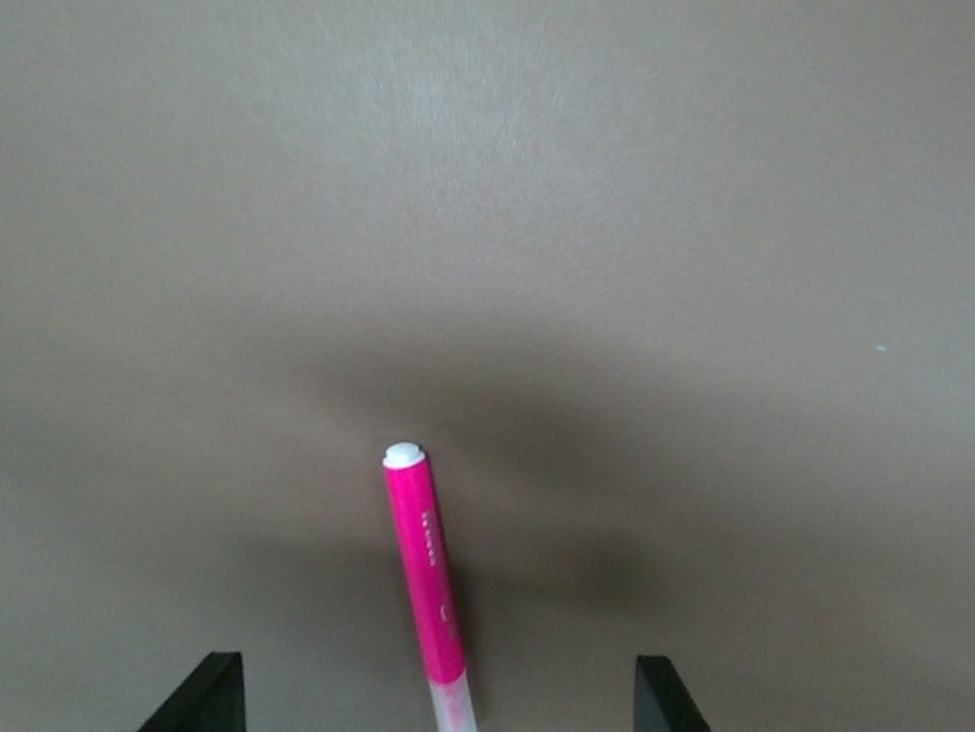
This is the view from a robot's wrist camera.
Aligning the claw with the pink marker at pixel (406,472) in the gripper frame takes 1.7 cm left and 3.6 cm up.
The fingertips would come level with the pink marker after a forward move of 7.8 cm.
